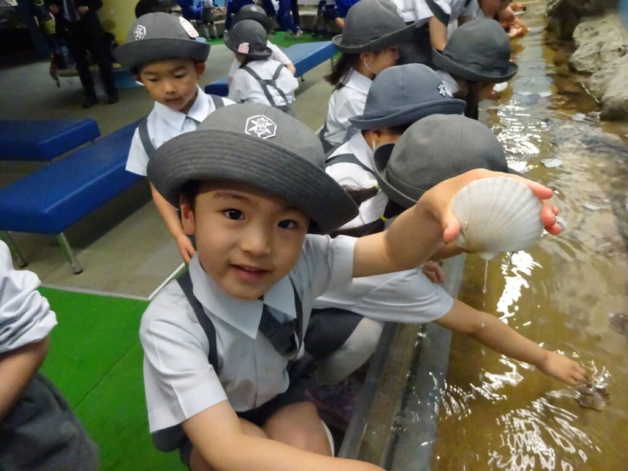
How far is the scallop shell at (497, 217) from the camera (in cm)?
58.5
